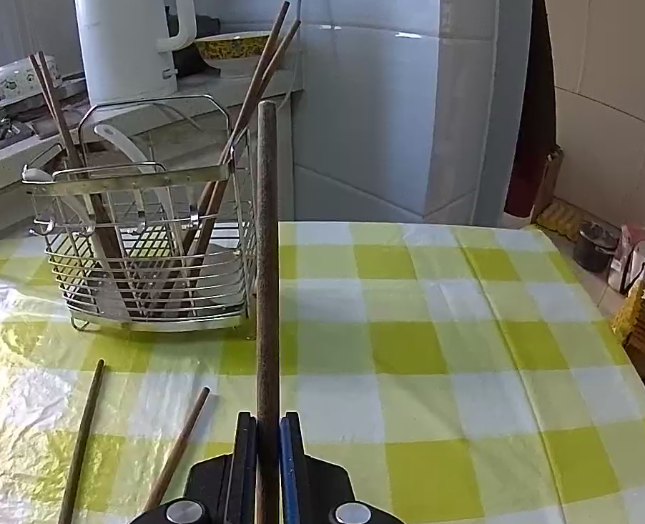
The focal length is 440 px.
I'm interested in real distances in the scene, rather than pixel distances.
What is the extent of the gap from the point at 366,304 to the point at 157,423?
0.198 m

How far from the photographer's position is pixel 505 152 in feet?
2.586

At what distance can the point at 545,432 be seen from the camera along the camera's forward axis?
0.269m

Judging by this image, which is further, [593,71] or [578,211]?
[578,211]

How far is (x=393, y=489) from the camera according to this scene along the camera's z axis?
0.237 metres

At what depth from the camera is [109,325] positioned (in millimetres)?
311

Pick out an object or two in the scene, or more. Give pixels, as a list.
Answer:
- floor [598,291]
- wire utensil rack [149,270]

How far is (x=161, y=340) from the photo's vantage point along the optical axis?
1.093 ft

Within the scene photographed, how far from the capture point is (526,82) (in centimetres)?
73.2

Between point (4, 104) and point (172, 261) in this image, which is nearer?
point (172, 261)

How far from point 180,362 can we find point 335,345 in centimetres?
11.9

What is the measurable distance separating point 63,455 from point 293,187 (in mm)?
780

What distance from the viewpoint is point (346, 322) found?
0.359m

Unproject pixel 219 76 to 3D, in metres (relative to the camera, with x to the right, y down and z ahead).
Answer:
(-0.183, -0.359, 0.773)

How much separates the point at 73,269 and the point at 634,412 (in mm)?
475

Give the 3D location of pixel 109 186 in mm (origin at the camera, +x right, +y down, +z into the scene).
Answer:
(-127, -49, 243)

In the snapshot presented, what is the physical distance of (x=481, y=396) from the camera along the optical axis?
298 mm

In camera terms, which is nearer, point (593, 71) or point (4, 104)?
point (4, 104)
